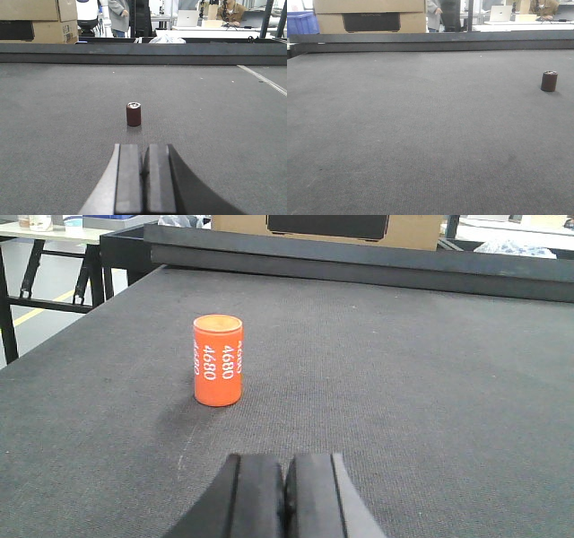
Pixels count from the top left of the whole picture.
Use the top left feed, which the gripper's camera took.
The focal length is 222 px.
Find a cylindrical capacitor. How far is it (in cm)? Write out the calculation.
Location: (133, 113)
Edge pixels: (133, 102), (133, 126)
Apparent size = 126 - 102 = 24 px
Real size: about 4.8 cm
Distance from the camera = focal length * real size / apparent size = 222 * 4.8 / 24 = 44.4 cm
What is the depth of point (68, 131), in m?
0.425
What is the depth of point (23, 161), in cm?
34.7
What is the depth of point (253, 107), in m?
0.528
